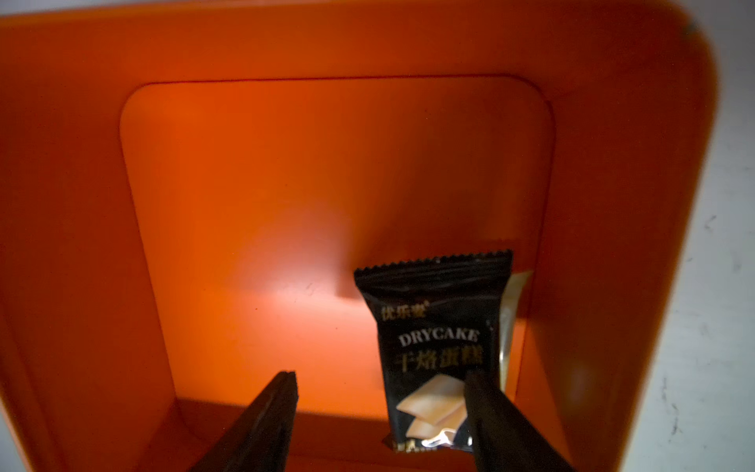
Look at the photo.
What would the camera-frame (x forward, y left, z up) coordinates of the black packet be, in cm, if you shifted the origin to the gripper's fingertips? [2.1, -2.4, 2.3]
